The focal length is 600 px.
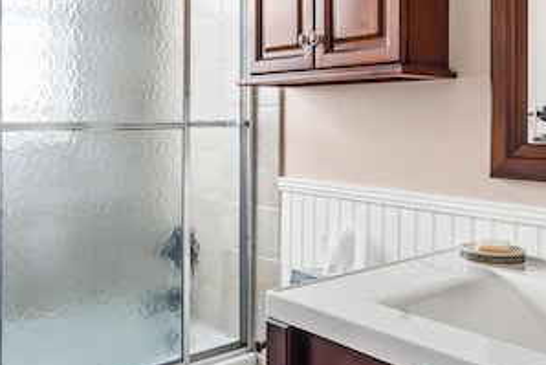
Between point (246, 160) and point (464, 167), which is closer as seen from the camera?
point (464, 167)

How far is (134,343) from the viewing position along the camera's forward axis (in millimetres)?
1913

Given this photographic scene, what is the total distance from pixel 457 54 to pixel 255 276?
3.62 ft

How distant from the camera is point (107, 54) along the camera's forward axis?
1.78 metres

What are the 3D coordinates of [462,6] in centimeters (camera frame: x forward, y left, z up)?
(138, -45, 42)

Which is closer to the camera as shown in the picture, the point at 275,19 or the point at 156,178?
the point at 275,19

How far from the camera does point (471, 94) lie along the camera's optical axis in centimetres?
139

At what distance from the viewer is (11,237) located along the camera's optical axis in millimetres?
1657

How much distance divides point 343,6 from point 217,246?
3.29ft

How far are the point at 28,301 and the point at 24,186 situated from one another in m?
0.32

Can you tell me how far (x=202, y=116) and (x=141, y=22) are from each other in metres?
0.37

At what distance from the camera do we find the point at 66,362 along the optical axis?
178 centimetres

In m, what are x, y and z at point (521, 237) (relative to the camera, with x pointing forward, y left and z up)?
(1.31, -0.55, -0.12)

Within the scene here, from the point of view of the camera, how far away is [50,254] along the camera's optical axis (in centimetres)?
172

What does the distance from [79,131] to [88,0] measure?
382 mm

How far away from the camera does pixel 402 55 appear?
132cm

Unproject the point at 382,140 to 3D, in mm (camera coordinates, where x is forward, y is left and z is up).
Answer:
(1624, -300, 118)

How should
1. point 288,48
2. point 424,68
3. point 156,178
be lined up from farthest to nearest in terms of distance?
point 156,178, point 288,48, point 424,68

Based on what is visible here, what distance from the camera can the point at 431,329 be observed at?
83 centimetres

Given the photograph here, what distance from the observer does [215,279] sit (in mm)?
2113

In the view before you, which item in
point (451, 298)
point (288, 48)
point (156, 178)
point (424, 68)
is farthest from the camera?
point (156, 178)

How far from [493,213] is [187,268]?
1.04 meters

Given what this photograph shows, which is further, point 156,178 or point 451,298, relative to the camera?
point 156,178
